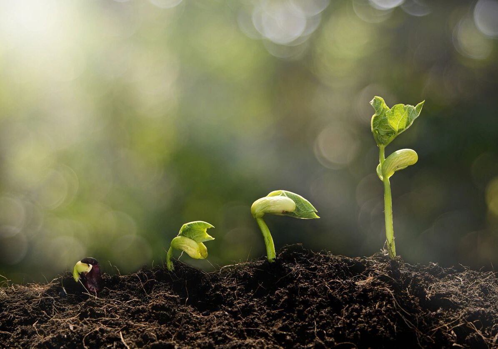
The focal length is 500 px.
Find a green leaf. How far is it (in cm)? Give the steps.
Pixel: (300, 205)
Edges: (272, 191), (319, 217)
Apparent size = sqrt((319 - 272)^2 + (217 - 191)^2) = 54 px
True size ≈ 2.2 cm
Depth = focal length * true size / apparent size = 500 * 2.2 / 54 = 20.4 cm
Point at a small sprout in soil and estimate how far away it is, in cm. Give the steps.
Pixel: (395, 160)
Edges: (389, 256), (395, 104)
Apparent size = sqrt((395 - 389)^2 + (256 - 104)^2) = 152 px
True size ≈ 6.0 cm
Depth = focal length * true size / apparent size = 500 * 6.0 / 152 = 19.7 cm
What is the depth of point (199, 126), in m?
0.268
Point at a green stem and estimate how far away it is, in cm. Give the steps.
Pixel: (388, 210)
Edges: (382, 146), (393, 259)
Apparent size = sqrt((393 - 382)^2 + (259 - 146)^2) = 114 px
True size ≈ 4.6 cm
Depth = focal length * true size / apparent size = 500 * 4.6 / 114 = 20.2 cm
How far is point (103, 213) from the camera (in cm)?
27.5
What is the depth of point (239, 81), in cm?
26.6
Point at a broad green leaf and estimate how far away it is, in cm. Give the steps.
Pixel: (391, 120)
Edges: (371, 130), (424, 101)
Apparent size = sqrt((424 - 371)^2 + (130 - 101)^2) = 60 px
True size ≈ 2.4 cm
Depth = focal length * true size / apparent size = 500 * 2.4 / 60 = 20.0 cm
